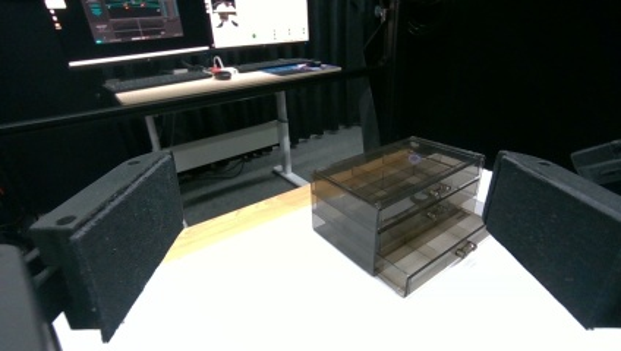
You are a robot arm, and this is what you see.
Operator: please estimate depth for the spot at 407,82
Give it in cm. Reply in plain English.
Robot: About 135.9 centimeters.
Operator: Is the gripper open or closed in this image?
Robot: The gripper is open.
Operator: is the box at 399,209 closer than 23 centimeters to the camera
Robot: No.
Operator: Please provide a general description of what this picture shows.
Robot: A translucent grey box with small drawers stands on a white surface between two dark gripper fingers, with a desk and lit monitors in the background.
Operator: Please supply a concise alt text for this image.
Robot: Translucent drawer box between gripper fingers
Operator: I'd like the distance from the camera to the spot at 287,255. Give it in cm. Reply in plain English.
Robot: Roughly 44.9 centimeters.
Operator: Given the spot at 472,259 and the spot at 535,110, return the one farther from the camera. Reply in plain English.
Robot: It's the spot at 535,110.
